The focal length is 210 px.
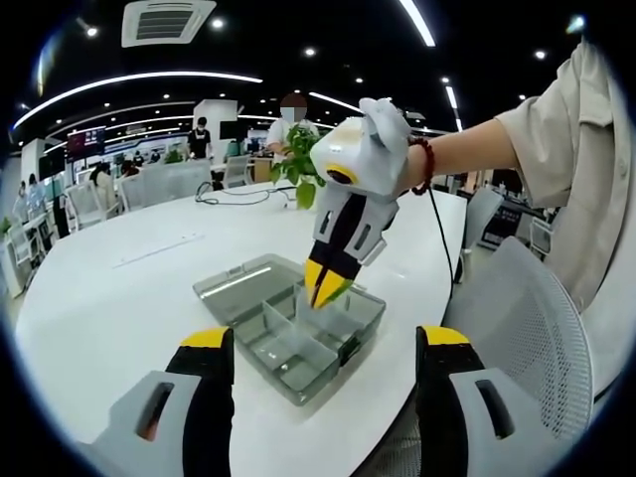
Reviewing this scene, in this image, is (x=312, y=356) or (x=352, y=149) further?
(x=312, y=356)

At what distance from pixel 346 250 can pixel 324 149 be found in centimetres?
9.5

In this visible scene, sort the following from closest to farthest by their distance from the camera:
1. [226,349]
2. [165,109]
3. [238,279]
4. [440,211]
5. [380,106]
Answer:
[226,349], [380,106], [238,279], [440,211], [165,109]

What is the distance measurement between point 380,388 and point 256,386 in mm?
132

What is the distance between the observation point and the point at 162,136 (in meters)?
3.997

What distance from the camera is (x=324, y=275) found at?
20.9 cm

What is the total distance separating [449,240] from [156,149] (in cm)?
649.7

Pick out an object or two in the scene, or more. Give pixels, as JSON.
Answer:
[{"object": "box", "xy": [299, 382]}]

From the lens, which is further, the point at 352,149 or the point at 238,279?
the point at 238,279

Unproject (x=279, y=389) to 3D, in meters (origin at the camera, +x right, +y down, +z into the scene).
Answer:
(-0.045, 0.158, 0.174)

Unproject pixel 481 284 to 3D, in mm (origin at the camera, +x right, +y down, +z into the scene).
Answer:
(245, 73, 251)

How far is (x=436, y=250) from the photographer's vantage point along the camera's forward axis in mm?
503

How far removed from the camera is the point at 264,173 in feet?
14.088

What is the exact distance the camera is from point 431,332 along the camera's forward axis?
0.094 metres

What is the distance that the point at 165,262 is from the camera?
367 millimetres

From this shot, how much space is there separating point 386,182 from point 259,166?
4.572m

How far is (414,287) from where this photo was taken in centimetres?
35.4

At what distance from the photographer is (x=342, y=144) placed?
145 mm
